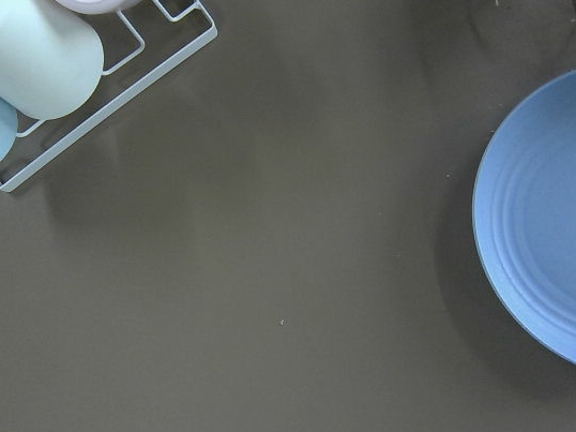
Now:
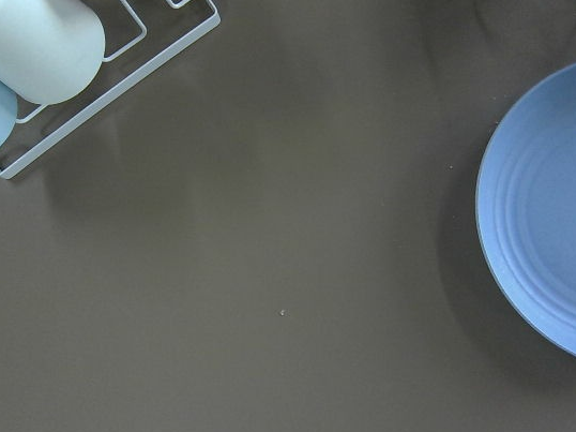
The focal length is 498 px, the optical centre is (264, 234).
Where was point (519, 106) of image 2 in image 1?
[515, 115]
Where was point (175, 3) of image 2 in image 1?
[172, 17]
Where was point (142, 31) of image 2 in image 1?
[141, 45]
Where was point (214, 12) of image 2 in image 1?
[211, 25]
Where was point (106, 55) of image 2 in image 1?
[105, 68]
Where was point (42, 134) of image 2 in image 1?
[42, 147]
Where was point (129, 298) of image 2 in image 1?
[129, 309]
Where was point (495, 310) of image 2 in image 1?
[493, 318]
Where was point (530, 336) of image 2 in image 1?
[529, 343]
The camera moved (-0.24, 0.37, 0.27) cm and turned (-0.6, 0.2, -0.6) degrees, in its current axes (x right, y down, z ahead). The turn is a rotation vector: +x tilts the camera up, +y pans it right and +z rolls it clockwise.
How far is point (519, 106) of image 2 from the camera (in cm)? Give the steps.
Match in image 1: (515, 115)
Lens distortion: small
Corrected for the turn = (515, 115) rotated by (0.6, -0.2, 0.6) degrees = (515, 112)
Shift in y = 112 - 106 = 6 px, too small to triangulate
Depth ≈ 35.7 cm
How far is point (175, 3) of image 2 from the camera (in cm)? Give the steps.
Match in image 1: (172, 17)
Lens distortion: small
Corrected for the turn = (172, 17) rotated by (0.6, -0.2, 0.6) degrees = (172, 10)
Shift in y = 10 - 3 = 7 px, too small to triangulate
Depth ≈ 40.3 cm
